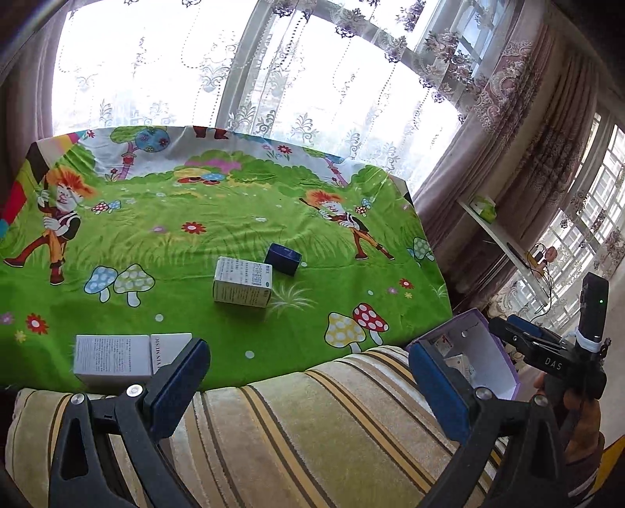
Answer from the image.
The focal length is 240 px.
spatial distance the spot at pixel column 149, row 313 to the spot at pixel column 129, row 331 (millimeters):
33
farther from camera (the spot at pixel column 236, row 313 vs the spot at pixel column 375, row 152):
spot at pixel column 375, row 152
3D distance between the spot at pixel column 375, row 152 and the spot at pixel column 281, row 195 (millimeters):
578
the spot at pixel column 281, row 195 depth value (millimeters):
533
